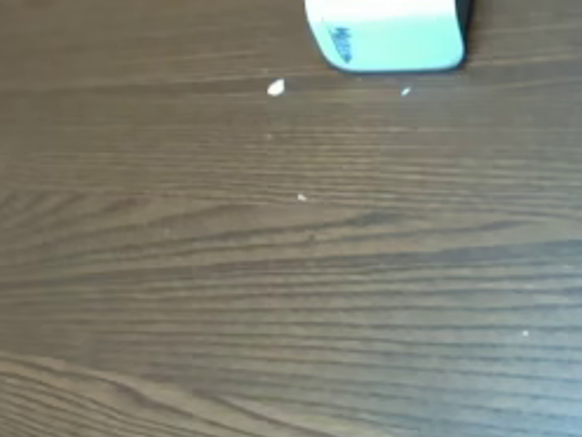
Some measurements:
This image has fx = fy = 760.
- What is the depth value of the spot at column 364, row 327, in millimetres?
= 422
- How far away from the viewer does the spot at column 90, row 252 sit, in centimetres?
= 52.4
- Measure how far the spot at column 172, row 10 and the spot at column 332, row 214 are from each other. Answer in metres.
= 0.232
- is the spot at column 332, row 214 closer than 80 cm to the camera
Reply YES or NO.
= YES
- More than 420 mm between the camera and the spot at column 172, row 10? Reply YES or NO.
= YES
